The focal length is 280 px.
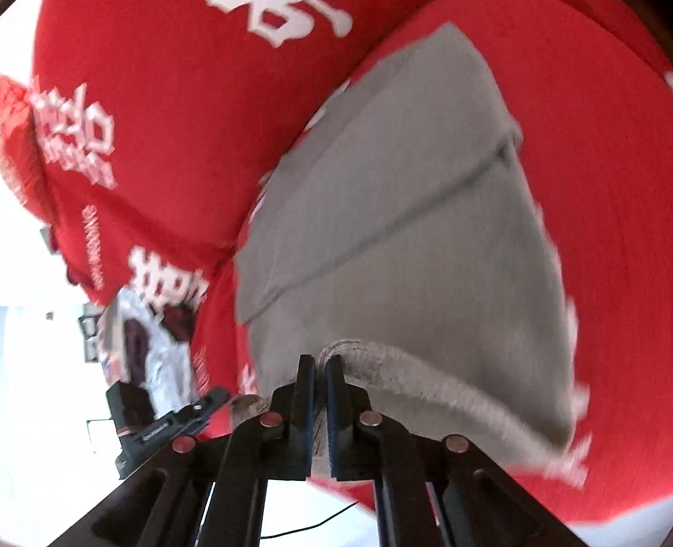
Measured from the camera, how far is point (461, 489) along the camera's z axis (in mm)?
46

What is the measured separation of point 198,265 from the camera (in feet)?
2.47

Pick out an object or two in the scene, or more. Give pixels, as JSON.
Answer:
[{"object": "garment", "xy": [416, 237]}]

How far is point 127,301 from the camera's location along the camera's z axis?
944mm

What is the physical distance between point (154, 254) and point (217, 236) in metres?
0.24

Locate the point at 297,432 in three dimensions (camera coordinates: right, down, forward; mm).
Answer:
(-11, 47, 75)

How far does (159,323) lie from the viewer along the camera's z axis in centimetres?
99.7

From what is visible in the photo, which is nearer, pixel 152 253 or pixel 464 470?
pixel 464 470

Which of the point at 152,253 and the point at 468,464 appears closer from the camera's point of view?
the point at 468,464

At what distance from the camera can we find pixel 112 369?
84.6cm

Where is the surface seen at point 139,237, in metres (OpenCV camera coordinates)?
(-0.516, -0.104, 0.616)

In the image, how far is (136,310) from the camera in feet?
3.14

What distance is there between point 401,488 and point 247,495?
0.03m

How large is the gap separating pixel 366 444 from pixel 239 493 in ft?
0.13

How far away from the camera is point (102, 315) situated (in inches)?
38.58

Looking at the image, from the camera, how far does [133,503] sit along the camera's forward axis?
34 mm

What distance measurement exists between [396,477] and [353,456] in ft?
0.06
